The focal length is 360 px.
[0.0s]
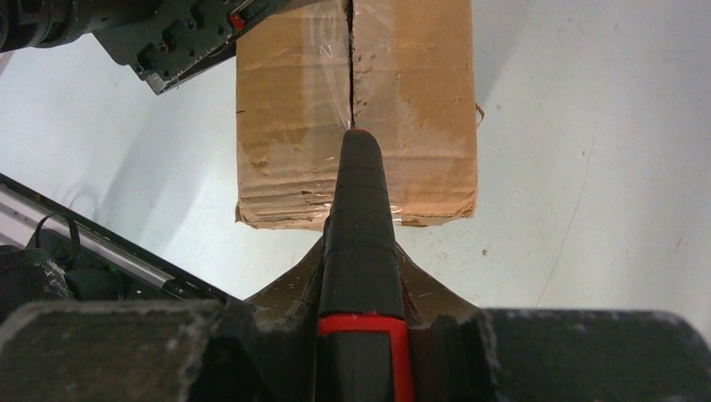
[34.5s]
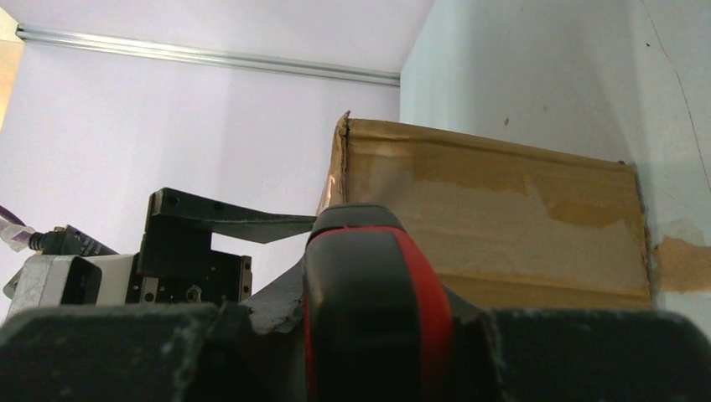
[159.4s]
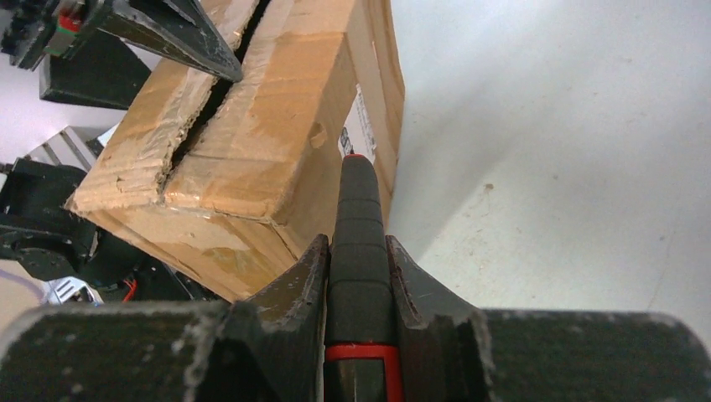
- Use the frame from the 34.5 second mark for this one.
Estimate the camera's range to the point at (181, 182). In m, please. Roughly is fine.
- 0.87 m
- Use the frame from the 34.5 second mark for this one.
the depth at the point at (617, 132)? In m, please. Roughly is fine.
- 0.26 m
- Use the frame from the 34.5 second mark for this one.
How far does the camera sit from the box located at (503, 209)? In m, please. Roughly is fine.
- 0.22 m
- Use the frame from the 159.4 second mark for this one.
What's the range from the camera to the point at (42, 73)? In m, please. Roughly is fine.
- 0.22 m
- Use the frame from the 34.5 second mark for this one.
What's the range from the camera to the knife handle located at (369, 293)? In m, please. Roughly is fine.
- 0.06 m
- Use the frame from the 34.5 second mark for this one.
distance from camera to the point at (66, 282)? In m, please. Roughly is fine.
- 0.20 m
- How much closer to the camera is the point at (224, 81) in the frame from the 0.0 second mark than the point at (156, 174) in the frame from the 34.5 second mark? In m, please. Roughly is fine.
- 0.45 m
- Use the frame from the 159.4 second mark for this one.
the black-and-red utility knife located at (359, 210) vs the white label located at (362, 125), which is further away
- the white label
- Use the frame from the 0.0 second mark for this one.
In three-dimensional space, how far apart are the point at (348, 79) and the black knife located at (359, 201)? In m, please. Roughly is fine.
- 0.12 m
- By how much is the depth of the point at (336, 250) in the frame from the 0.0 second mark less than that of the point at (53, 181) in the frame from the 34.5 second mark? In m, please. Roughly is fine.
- 0.73 m
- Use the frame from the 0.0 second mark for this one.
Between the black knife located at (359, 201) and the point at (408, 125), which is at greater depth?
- the point at (408, 125)
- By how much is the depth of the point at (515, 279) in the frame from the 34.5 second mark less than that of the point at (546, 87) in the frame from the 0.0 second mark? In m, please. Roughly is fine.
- 0.20 m
